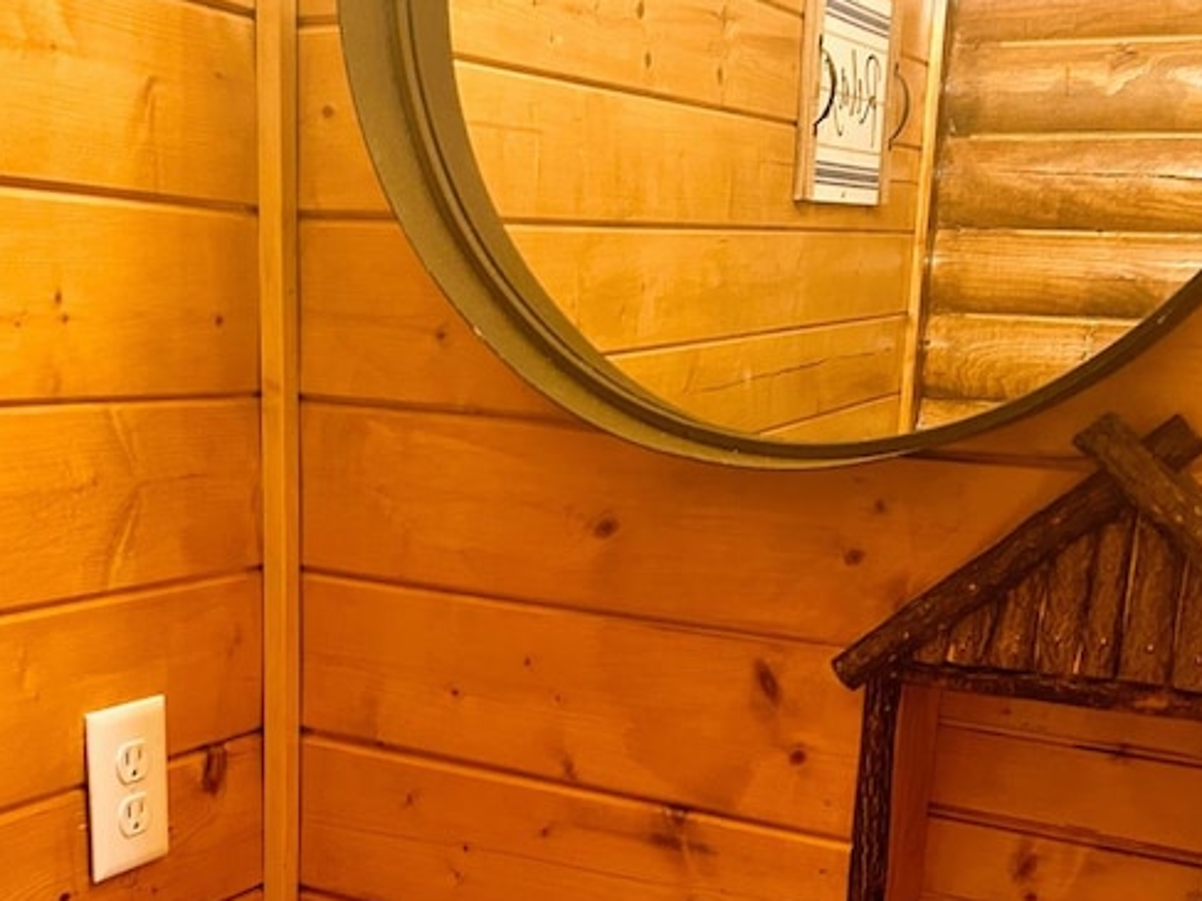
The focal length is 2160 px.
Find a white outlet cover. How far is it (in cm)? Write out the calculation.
Pixel: (127, 786)
Opposite edges: (124, 872), (132, 699)
Size in the image = √((132 − 124)² + (872 − 699)²) = 173 px
Actual size ≈ 11.2 cm
Depth = focal length × actual size / size in the image = 2160 × 11.2 / 173 = 139.8 cm
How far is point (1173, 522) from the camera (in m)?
1.19
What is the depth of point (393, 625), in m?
1.48
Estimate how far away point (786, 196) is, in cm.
130.9
